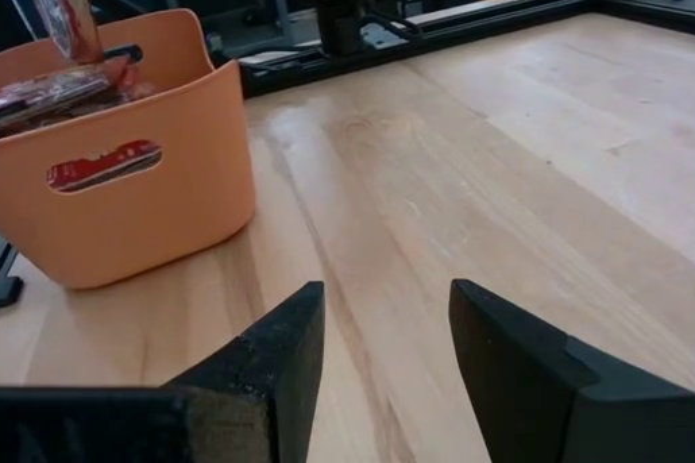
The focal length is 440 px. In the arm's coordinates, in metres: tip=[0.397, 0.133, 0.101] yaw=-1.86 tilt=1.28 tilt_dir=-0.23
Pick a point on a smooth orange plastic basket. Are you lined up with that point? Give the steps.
Smooth orange plastic basket: at (153, 180)
Spot straight below the gripper: below the picture
Gap right in the picture ~ -0.132 m
Gap up in the picture ~ 0.143 m
Picture right, in the arm's axes = (cos(yaw), sin(yaw)) = (cos(-1.86), sin(-1.86)) = (-0.285, -0.958)
Picture up, in the arm's axes = (-sin(yaw), cos(yaw)) = (0.958, -0.285)
Move = gap right * picture right + gap up * picture up = -0.132 * (-0.285, -0.958) + 0.143 * (0.958, -0.285) = (0.175, 0.086) m
Goal = tip + move = (0.397, 0.133) + (0.175, 0.086) = (0.572, 0.219) m
Length of the move = sqrt(0.175**2 + 0.086**2) = 0.195 m
Lined up (within 0.02 m)? 0.195 >= 0.02, so no
